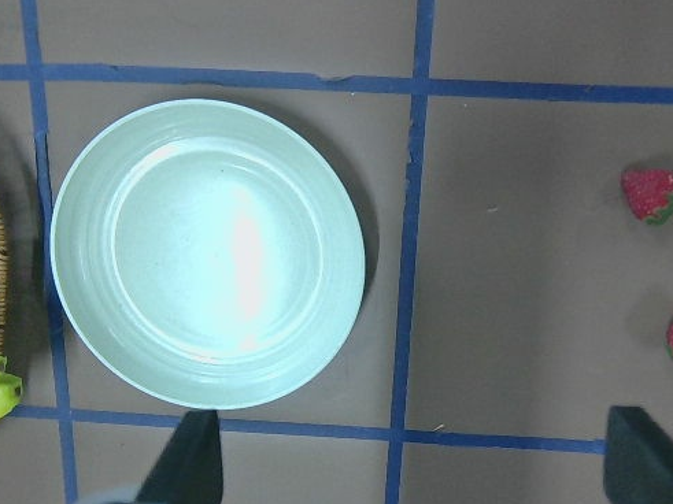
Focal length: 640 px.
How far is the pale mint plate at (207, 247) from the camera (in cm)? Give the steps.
Real span ≈ 19.3 cm
Edge pixels: (51, 254), (363, 254)
Span in the image = 363 - 51 = 312 px
Distance = focal length × real span / span in the image = 640 × 19.3 / 312 = 39.6 cm
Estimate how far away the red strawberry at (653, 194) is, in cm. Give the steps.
Real span ≈ 3.2 cm
Edge pixels: (652, 169), (655, 223)
Span in the image = √((655 - 652)² + (223 - 169)²) = 54 px
Distance = focal length × real span / span in the image = 640 × 3.2 / 54 = 37.9 cm
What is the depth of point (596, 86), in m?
0.380
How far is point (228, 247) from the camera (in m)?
0.411
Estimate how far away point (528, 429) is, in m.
0.443
